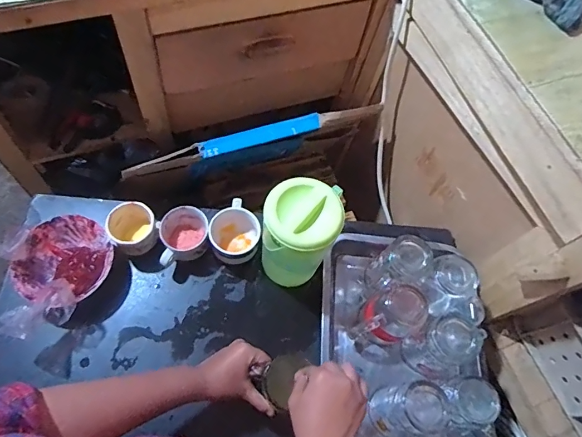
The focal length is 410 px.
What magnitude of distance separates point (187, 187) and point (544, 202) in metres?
0.665

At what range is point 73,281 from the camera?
649 mm

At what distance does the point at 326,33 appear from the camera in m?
0.816

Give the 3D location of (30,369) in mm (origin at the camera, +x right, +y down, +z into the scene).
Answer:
(-425, 246, 649)

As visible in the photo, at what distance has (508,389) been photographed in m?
0.764

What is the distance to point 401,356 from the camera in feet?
2.334

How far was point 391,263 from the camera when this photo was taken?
0.658 meters

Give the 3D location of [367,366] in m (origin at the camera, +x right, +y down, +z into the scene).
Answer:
(0.125, 0.243, 0.691)

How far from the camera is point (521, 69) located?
1.952 feet

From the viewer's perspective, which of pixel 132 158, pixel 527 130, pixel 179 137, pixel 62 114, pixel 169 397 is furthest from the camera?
pixel 179 137

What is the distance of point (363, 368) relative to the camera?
68.8 centimetres

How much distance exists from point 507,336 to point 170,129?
781mm

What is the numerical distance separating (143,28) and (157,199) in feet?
1.186

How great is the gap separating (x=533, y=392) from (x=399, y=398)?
0.309 meters

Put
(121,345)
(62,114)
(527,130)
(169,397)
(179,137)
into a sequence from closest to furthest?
(169,397)
(527,130)
(121,345)
(62,114)
(179,137)

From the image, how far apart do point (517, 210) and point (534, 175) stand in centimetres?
9.5

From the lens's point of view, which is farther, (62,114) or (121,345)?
(62,114)

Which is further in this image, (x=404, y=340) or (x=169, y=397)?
(x=404, y=340)

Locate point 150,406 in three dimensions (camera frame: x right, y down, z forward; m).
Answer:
(-0.169, 0.225, 0.486)

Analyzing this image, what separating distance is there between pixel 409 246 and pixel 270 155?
0.414 m

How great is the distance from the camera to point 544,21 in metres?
0.646

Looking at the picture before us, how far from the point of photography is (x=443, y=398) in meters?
0.573
